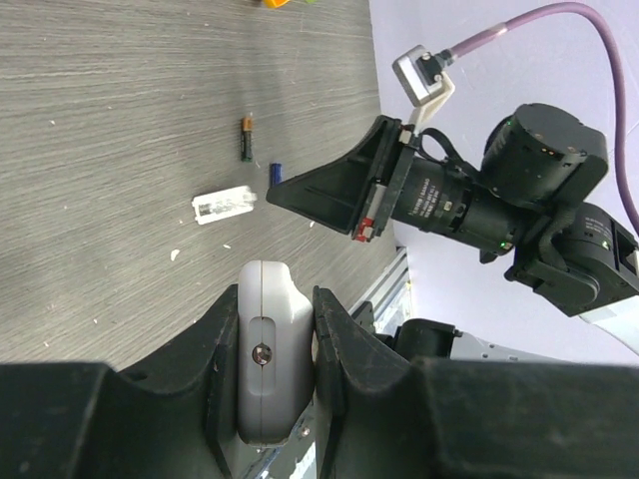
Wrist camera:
> Please report the distance between the lens and the spot at (488, 56). Use cm. Answer in JSON.
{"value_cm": 67.6}
> does the spot at (510, 219) sit closer to the lens than the spot at (311, 448) does
Answer in JSON.
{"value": true}
> Is the spot at (485, 283) less than 100 centimeters out from the lens? Answer in JSON.
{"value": true}
